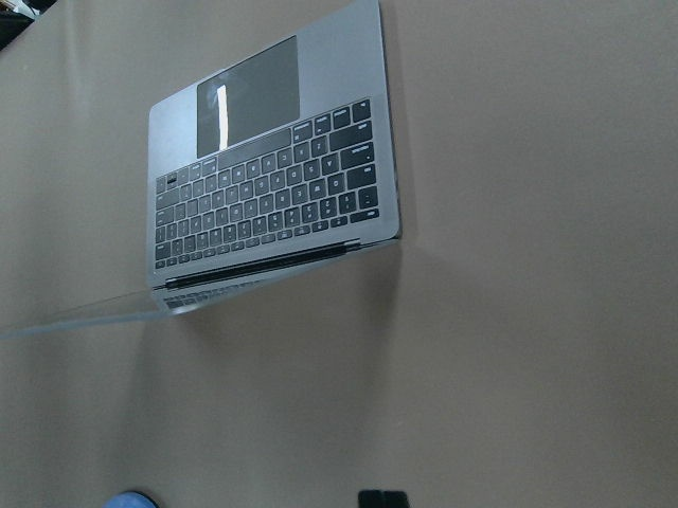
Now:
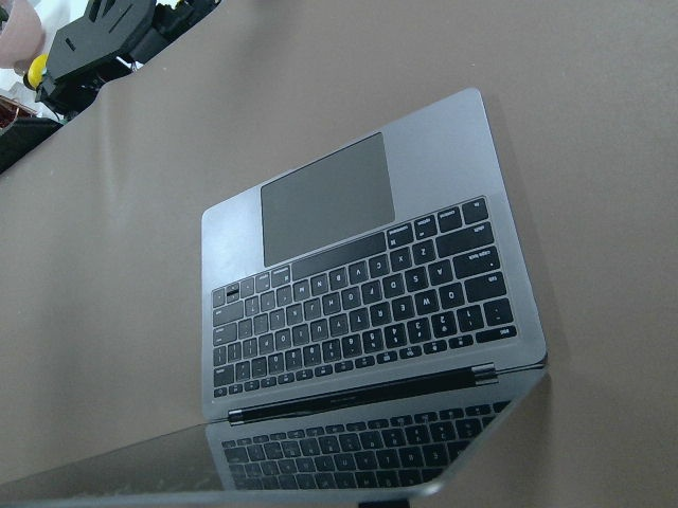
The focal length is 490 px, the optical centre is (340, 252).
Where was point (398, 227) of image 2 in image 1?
[302, 123]
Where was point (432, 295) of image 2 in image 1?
[322, 183]
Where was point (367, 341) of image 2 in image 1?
[271, 221]
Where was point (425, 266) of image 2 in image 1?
[319, 158]
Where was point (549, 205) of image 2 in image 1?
[419, 107]
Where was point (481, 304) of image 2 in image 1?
[356, 191]
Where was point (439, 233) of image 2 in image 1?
[332, 129]
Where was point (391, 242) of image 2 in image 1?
[295, 137]
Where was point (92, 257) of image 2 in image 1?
[61, 149]
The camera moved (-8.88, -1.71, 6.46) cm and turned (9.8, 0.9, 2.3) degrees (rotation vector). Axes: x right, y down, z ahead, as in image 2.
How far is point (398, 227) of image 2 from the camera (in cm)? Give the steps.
Match in image 1: (302, 123)
Lens distortion: small
Corrected for the turn = (302, 123) rotated by (-9.8, -0.9, -2.3) degrees = (292, 211)
Disparity in x = 292 - 398 = -106 px
Pixels from centre = 292 - 340 = -48 px
Depth = (focal length * move right - pixels from centre * move ahead) / disparity = (490 * (-8.88) - (-48) * 6.46) / (-106) = (-4351.2 - (-310.08)) / (-106) = -4041.12 / (-106) = 38.1 cm
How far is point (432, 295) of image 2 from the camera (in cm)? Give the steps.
Match in image 1: (322, 183)
Lens distortion: small
Corrected for the turn = (322, 183) rotated by (-9.8, -0.9, -2.3) degrees = (313, 268)
Disparity in x = 313 - 432 = -119 px
Pixels from centre = 313 - 340 = -27 px
Depth = (focal length * move right - pixels from centre * move ahead) / disparity = (490 * (-8.88) - (-27) * 6.46) / (-119) = (-4351.2 - (-174.42)) / (-119) = -4176.78 / (-119) = 35.1 cm
